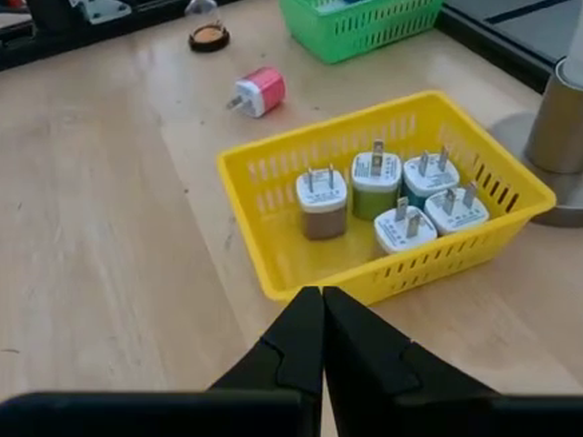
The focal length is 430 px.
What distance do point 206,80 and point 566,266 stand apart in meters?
0.341

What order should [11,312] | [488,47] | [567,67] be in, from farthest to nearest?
1. [488,47]
2. [11,312]
3. [567,67]

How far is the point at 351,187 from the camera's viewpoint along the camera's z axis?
29.6 centimetres

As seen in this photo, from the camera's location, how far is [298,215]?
0.966 feet

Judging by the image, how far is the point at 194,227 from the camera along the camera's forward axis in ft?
0.992

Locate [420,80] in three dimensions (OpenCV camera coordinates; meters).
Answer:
(0.116, -0.124, 0.396)

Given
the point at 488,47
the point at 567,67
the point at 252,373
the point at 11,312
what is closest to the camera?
the point at 252,373

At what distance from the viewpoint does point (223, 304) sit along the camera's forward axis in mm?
260

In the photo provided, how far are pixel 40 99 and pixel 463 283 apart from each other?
0.432 metres

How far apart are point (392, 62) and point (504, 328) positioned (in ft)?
0.918

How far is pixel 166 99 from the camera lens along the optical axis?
413 millimetres

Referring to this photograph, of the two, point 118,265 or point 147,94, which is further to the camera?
point 147,94

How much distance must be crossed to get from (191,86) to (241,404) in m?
0.427

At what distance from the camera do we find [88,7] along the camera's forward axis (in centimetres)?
50.1

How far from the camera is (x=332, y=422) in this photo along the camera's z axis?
210mm

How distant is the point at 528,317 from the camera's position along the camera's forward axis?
23.8 centimetres

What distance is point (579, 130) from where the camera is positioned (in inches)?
10.03

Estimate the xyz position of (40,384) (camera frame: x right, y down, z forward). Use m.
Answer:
(-0.141, 0.093, 0.235)

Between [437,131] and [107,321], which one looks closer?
[107,321]

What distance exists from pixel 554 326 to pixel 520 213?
0.069 meters

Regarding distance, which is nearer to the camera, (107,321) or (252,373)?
(252,373)

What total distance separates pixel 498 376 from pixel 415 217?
0.090 meters

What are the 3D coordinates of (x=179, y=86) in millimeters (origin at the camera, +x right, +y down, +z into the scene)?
(-111, -131, 427)
